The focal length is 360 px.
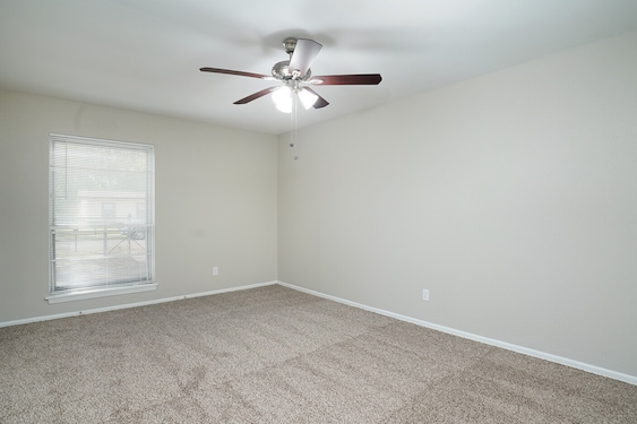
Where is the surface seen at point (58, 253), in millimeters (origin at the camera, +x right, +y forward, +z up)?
(-2964, 4168, -477)

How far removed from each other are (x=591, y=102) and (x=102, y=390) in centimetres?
409

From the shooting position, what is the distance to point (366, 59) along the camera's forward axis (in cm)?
299

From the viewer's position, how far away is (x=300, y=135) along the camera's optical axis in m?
5.48

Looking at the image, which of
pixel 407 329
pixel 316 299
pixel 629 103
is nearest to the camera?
pixel 629 103

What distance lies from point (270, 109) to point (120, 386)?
3.25 meters

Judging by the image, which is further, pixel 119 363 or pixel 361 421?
pixel 119 363

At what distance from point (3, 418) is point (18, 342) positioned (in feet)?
4.99

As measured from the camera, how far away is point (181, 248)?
500 centimetres

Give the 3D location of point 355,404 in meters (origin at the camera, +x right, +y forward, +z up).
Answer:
(0.24, 2.28, -1.22)

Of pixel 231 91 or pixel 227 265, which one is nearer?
pixel 231 91

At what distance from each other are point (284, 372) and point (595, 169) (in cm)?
281

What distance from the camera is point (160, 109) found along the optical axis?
4.48m

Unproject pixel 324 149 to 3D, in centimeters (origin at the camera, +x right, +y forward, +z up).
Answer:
(8, 508, 88)

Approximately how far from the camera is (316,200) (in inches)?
205

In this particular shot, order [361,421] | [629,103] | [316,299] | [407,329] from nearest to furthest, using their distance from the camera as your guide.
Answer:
[361,421] < [629,103] < [407,329] < [316,299]

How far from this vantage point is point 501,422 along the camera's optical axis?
2.08 m

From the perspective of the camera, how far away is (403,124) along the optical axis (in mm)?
4021

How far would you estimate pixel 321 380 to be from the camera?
2611 millimetres

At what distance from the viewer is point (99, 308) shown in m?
4.38

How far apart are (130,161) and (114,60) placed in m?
1.83

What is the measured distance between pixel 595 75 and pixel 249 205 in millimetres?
4465

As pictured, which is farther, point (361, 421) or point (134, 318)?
point (134, 318)
